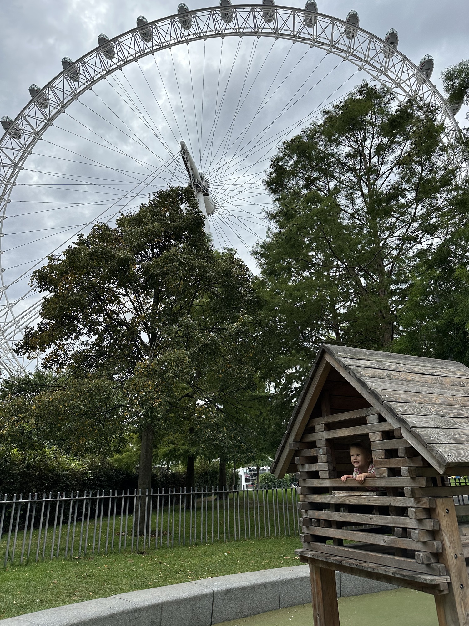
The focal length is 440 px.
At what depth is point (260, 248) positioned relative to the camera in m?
15.6

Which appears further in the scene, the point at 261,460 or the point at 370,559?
the point at 261,460

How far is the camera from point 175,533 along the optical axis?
13570mm

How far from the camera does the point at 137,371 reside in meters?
11.4

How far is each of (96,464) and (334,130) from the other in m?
15.3

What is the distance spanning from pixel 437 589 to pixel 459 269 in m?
6.91

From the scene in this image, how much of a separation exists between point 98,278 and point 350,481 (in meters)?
10.0

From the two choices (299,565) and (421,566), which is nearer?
(421,566)

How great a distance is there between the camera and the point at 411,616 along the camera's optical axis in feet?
21.2

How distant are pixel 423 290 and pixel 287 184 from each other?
24.0 ft

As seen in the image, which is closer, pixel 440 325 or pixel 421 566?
pixel 421 566

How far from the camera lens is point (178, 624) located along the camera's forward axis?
568 centimetres

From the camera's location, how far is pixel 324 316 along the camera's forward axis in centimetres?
1244

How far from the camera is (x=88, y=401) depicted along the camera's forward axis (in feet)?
36.6

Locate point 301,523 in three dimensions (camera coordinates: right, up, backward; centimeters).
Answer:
(80, -252, -532)

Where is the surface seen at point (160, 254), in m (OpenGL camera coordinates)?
(-2.47, 1.95, -14.78)

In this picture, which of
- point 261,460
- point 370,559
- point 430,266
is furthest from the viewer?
point 261,460

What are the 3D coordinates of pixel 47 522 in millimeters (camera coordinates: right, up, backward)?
(-3701, -4140, -8781)

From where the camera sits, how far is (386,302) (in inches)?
464

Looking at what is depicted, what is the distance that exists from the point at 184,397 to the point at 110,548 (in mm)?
4338

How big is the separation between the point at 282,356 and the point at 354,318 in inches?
88.6

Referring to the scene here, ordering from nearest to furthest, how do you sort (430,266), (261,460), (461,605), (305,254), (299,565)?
(461,605)
(299,565)
(430,266)
(305,254)
(261,460)

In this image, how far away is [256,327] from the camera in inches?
546
